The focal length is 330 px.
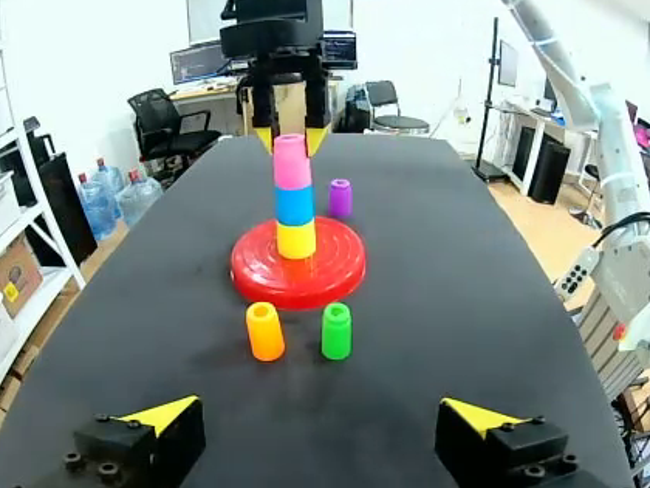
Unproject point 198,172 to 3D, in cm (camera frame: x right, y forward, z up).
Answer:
(-29.0, 70.8, 17.1)

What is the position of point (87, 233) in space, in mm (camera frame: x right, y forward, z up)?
(-1515, 1693, 119)

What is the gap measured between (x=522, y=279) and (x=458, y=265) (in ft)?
0.315

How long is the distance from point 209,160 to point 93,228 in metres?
1.662

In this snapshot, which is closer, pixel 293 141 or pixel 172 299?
pixel 293 141

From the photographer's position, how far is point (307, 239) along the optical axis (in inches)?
15.17

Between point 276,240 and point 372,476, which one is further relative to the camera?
point 276,240

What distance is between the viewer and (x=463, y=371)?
0.279 m

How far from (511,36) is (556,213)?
1.954 meters

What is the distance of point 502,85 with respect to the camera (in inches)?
104.03

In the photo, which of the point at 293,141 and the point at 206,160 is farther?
the point at 206,160

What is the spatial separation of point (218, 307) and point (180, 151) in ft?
6.870

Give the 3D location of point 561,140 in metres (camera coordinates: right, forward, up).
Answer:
(2.373, 2.560, 1.135)

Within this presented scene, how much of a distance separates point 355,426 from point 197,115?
125.33 inches

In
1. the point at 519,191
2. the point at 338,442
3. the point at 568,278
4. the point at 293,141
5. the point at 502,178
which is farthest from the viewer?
the point at 502,178

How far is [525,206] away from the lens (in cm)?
217.8

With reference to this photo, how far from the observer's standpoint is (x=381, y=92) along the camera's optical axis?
233.0 cm

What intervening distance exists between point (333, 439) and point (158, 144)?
2.565 metres

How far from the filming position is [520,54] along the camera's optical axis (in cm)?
255.8

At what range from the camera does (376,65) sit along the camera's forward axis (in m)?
2.879

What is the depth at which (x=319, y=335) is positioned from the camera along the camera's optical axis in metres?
0.322

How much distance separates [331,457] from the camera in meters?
0.215

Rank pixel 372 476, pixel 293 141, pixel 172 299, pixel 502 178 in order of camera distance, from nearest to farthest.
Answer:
pixel 372 476, pixel 293 141, pixel 172 299, pixel 502 178
